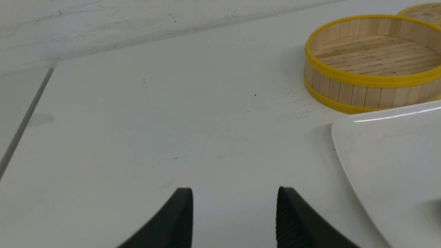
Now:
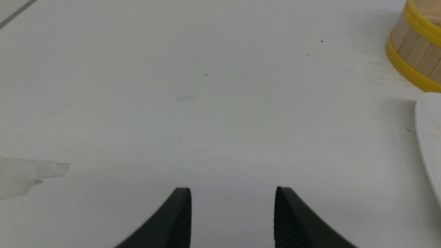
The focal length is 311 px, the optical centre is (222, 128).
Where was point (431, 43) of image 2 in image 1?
[330, 78]
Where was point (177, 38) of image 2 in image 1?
[145, 132]
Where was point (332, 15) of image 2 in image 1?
[258, 66]
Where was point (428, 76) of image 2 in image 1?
[338, 100]
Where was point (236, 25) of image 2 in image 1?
[187, 103]
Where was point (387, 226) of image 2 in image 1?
hidden
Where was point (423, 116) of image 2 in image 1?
[341, 136]
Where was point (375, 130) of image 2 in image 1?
[310, 158]
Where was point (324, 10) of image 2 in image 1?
[251, 64]
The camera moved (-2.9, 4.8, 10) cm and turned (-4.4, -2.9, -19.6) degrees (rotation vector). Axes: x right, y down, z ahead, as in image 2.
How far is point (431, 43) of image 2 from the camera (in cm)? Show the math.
In image 1: (330, 78)
Lens distortion: small
With the camera's turn undone = (330, 78) rotated by (4.4, 2.9, 19.6) degrees = (364, 96)
Parallax in x = 364 - 431 = -67 px
Pixels from centre = 364 - 222 = 142 px
Depth = (focal length * move right - pixels from centre * move ahead) / parallax = (311 * (-2.9) - 142 * 10) / (-67) = (-901.9 - 1420) / (-67) = -2321.9 / (-67) = 34.7 cm
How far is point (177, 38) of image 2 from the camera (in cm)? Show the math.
In image 1: (145, 132)
Lens distortion: small
With the camera's turn undone = (145, 132) rotated by (4.4, 2.9, 19.6) degrees = (168, 85)
Parallax in y = 85 - 38 = 47 px
Pixels from centre = 85 - 128 = -43 px
Depth = (focal length * move down - pixels from centre * move ahead) / parallax = (311 * 4.8 - (-43) * 10) / 47 = (1492.8 - (-430)) / 47 = 1922.8 / 47 = 40.9 cm
